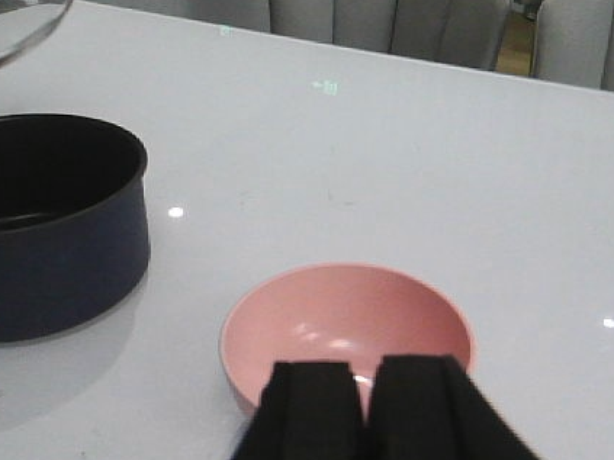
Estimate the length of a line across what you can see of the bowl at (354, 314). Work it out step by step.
Real size ~ 13.4 cm
Opposite edges: (220, 340), (470, 331)
Apparent size = sqrt((470 - 220)**2 + (340 - 331)**2) = 250 px
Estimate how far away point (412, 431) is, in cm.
9.4
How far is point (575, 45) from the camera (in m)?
1.206
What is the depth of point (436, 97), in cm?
83.1
